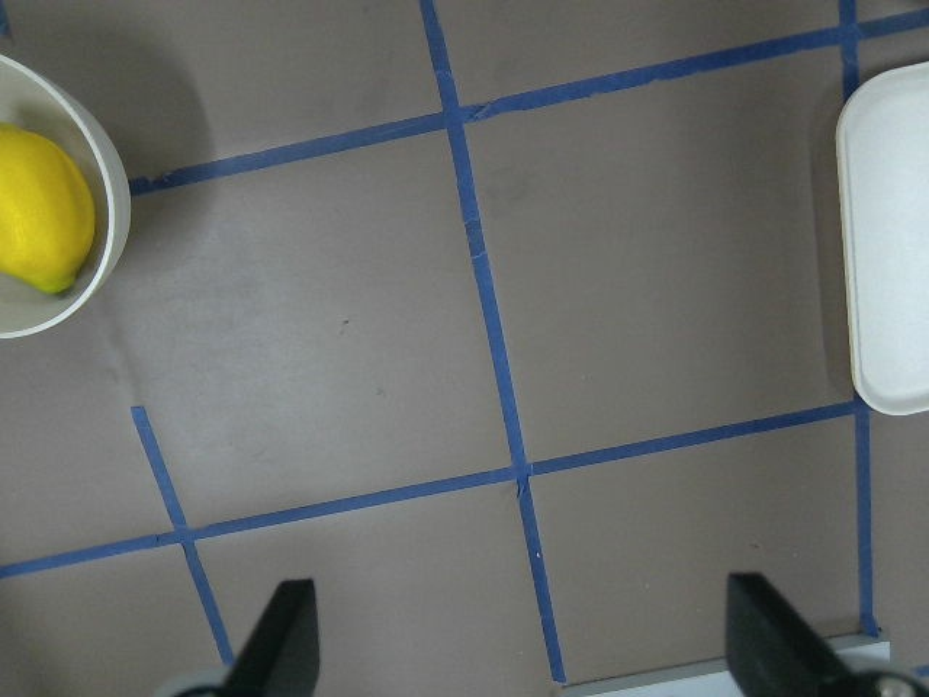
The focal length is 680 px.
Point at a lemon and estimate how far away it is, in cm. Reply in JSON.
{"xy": [47, 204], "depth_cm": 36.8}
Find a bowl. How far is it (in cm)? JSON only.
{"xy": [37, 105], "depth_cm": 40.1}
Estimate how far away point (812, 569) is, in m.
0.503
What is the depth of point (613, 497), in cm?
48.2
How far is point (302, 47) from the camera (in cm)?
39.3
